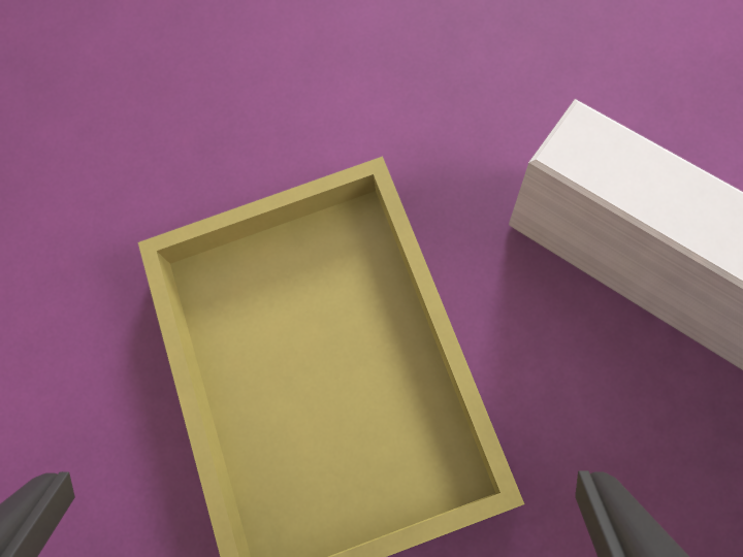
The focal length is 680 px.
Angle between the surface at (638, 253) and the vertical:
0 degrees
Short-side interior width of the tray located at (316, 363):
1.8 in
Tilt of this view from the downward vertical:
18 degrees
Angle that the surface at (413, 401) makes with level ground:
0 degrees
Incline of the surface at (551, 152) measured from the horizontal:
0 degrees
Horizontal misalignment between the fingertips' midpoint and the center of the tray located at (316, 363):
0.9 in
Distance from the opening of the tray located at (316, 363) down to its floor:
0.3 in
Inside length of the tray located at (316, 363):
2.6 in
